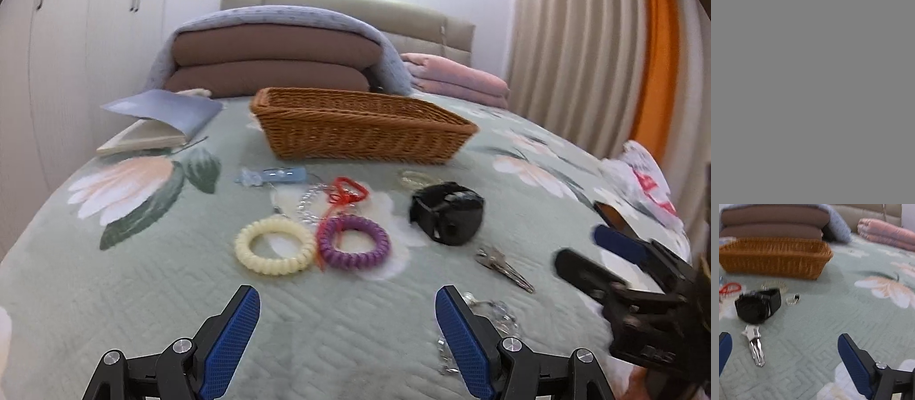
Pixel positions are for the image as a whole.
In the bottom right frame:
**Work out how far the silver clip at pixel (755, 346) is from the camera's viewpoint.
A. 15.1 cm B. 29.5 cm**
A

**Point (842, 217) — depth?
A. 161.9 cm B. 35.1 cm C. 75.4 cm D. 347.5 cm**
A

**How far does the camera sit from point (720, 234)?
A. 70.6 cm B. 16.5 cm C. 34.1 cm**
A

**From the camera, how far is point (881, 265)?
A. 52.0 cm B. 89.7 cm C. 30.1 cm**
A

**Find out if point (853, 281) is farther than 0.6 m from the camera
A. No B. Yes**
A

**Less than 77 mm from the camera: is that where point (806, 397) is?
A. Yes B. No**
B

